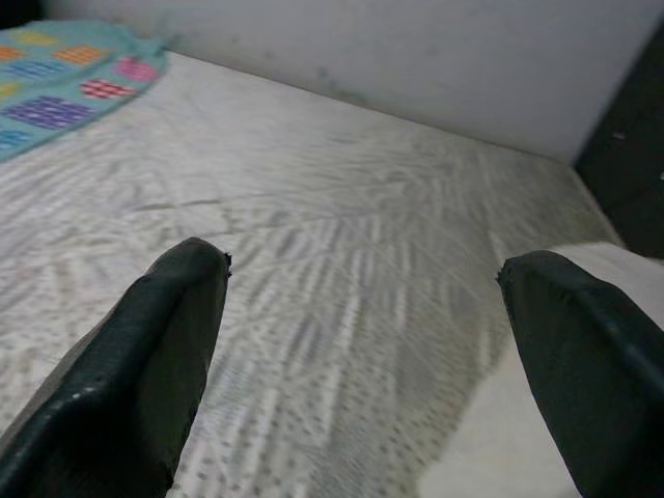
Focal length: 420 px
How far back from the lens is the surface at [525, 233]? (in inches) 37.7 inches
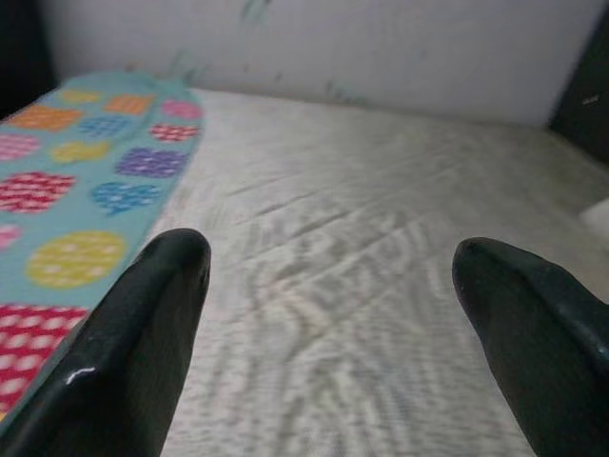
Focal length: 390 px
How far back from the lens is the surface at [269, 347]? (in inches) 20.5 inches
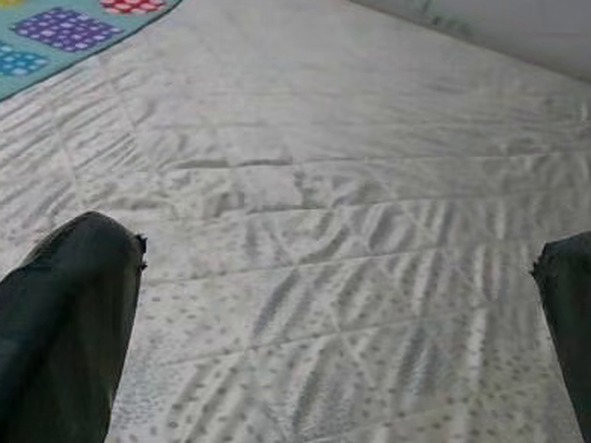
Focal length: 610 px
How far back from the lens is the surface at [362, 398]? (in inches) 22.0 inches
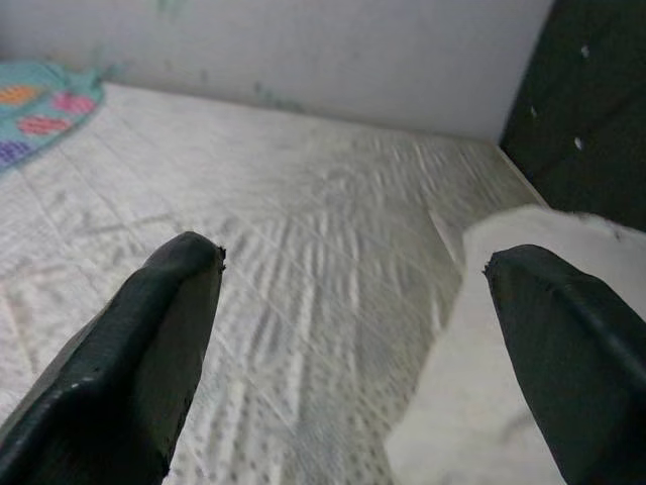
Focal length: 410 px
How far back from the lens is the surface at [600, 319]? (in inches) 2.6 inches
